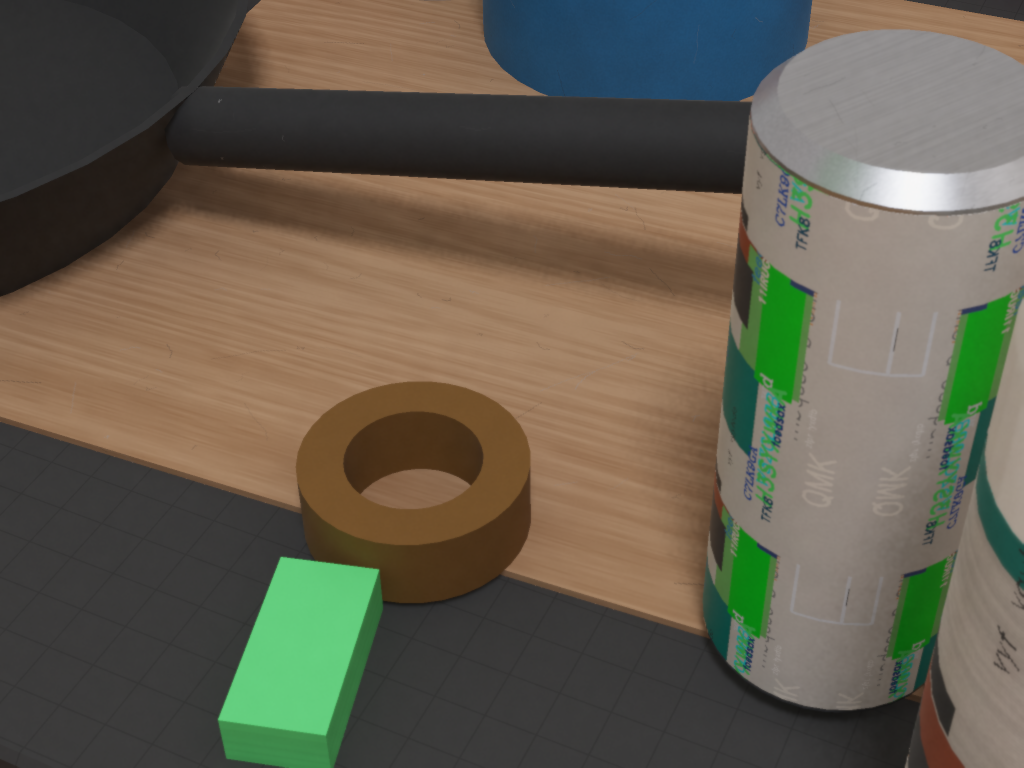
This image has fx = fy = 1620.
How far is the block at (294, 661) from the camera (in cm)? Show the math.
Actual span ≈ 2.5 cm
Edge pixels: (246, 646), (359, 681)
Apparent span = √((359 - 246)² + (681 - 646)²) = 118 px
Distance = focal length × actual span / apparent span = 1620 × 2.5 / 118 = 34.3 cm
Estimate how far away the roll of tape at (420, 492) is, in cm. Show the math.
Actual span ≈ 5.2 cm
Edge pixels: (299, 492), (530, 492)
Apparent span = 530 - 299 = 231 px
Distance = focal length × actual span / apparent span = 1620 × 5.2 / 231 = 36.5 cm
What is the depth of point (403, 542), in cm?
35.1
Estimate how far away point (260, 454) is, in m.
0.40
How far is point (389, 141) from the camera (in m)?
0.41
